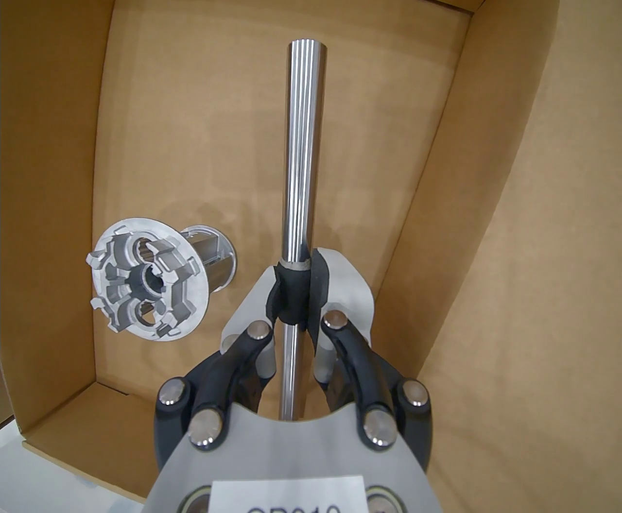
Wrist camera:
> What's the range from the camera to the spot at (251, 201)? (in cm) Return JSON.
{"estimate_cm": 14.4}
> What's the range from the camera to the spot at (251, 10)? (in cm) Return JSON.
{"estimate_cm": 12.4}
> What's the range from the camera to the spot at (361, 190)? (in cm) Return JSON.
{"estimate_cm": 13.6}
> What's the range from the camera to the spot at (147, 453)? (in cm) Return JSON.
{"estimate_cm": 15.4}
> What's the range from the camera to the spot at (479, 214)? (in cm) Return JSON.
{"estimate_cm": 8.3}
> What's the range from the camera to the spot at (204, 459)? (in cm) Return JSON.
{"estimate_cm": 5.3}
